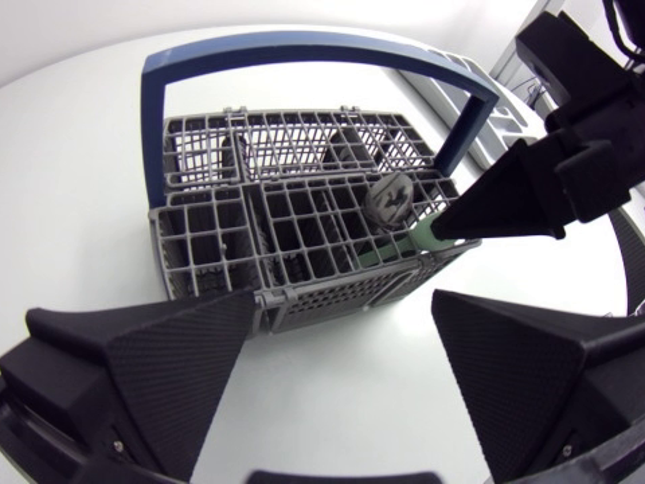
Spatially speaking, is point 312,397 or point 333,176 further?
point 312,397

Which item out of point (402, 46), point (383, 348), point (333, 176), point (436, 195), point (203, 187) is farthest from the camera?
point (383, 348)

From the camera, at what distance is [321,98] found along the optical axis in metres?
0.445

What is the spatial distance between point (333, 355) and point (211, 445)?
136 mm

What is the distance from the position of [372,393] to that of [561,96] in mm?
266

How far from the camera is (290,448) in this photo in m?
0.210

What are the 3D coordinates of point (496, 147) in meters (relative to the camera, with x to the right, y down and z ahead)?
(0.321, -0.172, 0.478)

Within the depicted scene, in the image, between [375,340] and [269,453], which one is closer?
[269,453]

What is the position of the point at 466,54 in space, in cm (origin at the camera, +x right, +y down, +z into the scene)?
(56.6, -73.8, 93.9)

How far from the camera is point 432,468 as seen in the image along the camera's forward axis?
0.218m

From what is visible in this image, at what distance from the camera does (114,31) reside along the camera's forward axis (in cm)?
40.1

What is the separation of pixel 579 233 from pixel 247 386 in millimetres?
662

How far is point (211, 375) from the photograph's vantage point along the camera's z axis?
79 mm

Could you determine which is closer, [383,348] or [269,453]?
[269,453]

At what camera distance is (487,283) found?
0.342 m

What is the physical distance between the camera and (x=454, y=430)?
0.242m

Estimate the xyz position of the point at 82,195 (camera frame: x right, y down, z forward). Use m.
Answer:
(-0.274, -0.046, 0.264)

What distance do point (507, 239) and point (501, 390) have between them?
0.402m

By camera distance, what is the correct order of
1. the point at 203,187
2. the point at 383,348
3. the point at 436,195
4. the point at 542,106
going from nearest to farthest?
the point at 203,187, the point at 436,195, the point at 383,348, the point at 542,106

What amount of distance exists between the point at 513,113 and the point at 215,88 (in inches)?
25.81

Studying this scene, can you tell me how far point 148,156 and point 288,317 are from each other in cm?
14.1

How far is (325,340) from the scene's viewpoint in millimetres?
265

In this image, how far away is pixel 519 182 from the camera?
120mm
